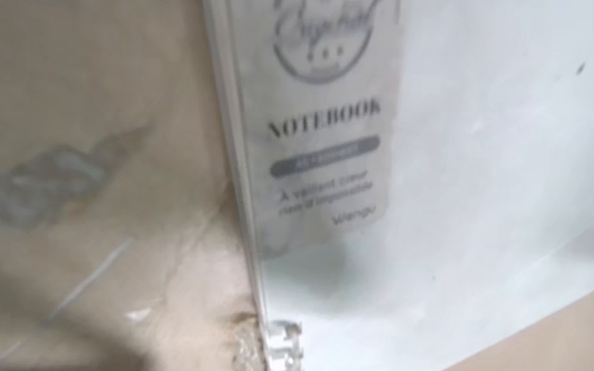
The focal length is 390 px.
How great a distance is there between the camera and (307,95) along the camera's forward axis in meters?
0.070

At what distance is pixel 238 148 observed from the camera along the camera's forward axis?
2.76 inches

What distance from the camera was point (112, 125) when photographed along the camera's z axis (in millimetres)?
63

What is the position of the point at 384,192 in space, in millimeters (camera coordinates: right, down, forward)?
(20, 2, 89)

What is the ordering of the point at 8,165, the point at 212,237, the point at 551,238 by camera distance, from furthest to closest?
the point at 551,238, the point at 212,237, the point at 8,165

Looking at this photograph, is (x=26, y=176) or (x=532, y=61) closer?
(x=26, y=176)

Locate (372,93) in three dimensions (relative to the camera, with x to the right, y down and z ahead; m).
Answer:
(0.014, -0.016, 0.075)

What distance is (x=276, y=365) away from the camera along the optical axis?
0.093 meters

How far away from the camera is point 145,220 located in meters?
0.073

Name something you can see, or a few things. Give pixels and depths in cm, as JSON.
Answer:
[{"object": "grey printed label", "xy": [326, 80], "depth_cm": 7.0}]

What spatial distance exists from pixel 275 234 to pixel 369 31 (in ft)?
0.134

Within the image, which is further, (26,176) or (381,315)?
(381,315)

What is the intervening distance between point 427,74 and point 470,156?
0.091ft

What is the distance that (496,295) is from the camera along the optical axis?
0.463 feet

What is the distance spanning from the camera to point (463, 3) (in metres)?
0.073

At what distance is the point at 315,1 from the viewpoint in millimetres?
63

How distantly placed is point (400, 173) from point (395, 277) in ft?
0.111

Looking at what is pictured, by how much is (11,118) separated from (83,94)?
0.034 feet
